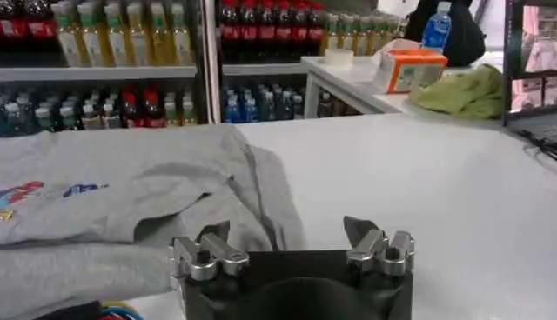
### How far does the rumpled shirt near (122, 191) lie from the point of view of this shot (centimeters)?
about 30.3 centimeters

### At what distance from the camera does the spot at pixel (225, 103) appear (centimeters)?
about 123.4 centimeters

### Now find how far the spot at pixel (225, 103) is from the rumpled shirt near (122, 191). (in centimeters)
about 97.8 centimeters

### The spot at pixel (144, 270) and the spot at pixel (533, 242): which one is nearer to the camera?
the spot at pixel (144, 270)

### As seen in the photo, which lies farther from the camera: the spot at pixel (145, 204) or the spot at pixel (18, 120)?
the spot at pixel (18, 120)

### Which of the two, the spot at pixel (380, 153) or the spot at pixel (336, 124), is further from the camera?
the spot at pixel (336, 124)

